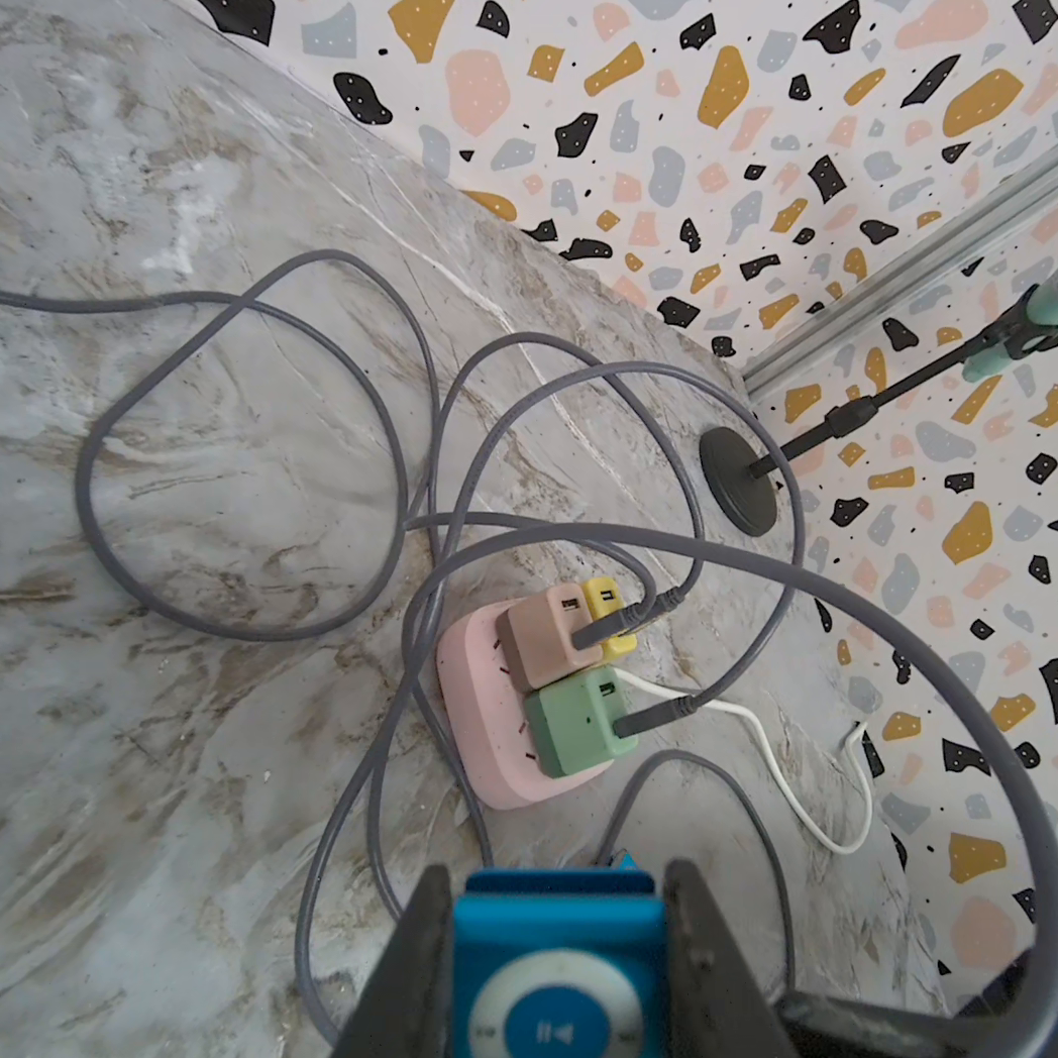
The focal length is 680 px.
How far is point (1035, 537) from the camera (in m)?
0.64
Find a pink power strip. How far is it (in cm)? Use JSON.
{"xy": [472, 669], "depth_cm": 33.7}
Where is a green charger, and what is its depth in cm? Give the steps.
Pixel: (573, 711)
Edges: (532, 737), (626, 705)
Size in pixels = √((626 - 532)² + (737 - 705)²) = 99 px
Real size ≈ 4.9 cm
Distance from the camera = focal length · real size / size in pixels = 680 · 4.9 / 99 = 33.7 cm
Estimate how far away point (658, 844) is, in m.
0.42
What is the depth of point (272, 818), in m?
0.27
